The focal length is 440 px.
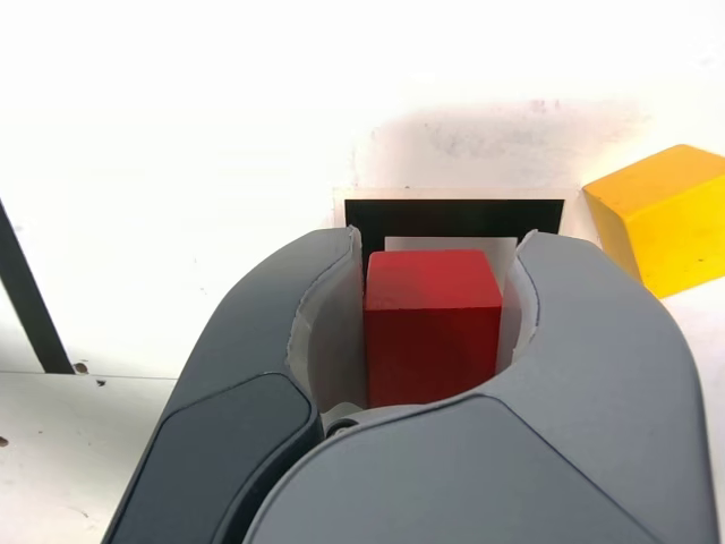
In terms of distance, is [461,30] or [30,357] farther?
[30,357]

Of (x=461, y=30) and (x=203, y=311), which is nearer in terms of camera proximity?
(x=461, y=30)

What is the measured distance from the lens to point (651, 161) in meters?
0.178

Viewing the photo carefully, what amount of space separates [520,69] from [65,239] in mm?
227

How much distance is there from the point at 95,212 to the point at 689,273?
10.13 inches

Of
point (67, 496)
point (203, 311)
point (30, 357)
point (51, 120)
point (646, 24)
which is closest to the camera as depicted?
point (646, 24)

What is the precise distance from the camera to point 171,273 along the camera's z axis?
0.226 meters

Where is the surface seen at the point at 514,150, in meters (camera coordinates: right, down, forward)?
(0.065, -0.051, 0.185)

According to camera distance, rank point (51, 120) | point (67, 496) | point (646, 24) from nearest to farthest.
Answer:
point (646, 24) → point (51, 120) → point (67, 496)

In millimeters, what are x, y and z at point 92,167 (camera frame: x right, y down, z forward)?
(-124, -49, 204)

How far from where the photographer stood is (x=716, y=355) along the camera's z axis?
22.2 centimetres

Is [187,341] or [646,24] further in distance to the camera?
[187,341]

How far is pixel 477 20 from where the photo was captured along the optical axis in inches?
6.47

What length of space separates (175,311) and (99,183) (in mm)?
74

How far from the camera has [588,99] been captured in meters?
0.173

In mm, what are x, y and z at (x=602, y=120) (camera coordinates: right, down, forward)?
(98, -61, 176)

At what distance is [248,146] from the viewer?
0.193 metres

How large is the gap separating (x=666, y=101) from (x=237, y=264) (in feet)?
0.650

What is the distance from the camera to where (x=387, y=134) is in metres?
0.186

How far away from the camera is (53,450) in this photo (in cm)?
29.9

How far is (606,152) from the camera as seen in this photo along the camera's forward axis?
0.182 metres

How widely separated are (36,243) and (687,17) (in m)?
0.301

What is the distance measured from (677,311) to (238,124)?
22.4 cm
